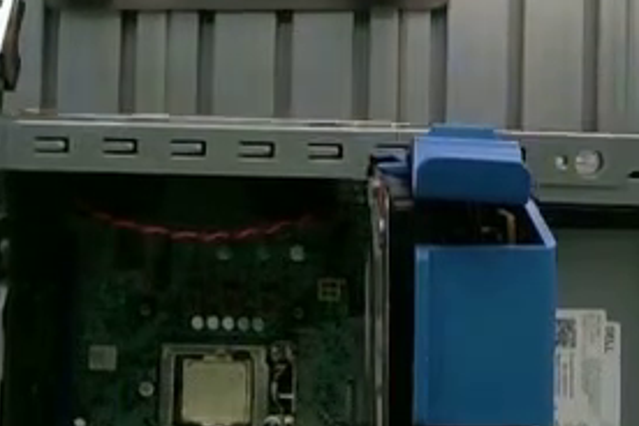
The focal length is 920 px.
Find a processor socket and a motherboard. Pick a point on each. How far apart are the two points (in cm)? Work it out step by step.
Processor socket: pixel (214, 399), depth ≈ 43.9 cm
Motherboard: pixel (116, 348), depth ≈ 44.2 cm
Offset across the image ≈ 5.3 cm
Depth offset = 44.2 − 43.9 = 0.3 cm
Straight-line distance = √(offset across the image² + depth offset²) = √(5.3² + 0.3²) = 5.3 cm
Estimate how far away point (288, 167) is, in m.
0.296
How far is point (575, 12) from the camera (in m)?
0.477
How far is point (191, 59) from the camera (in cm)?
46.6
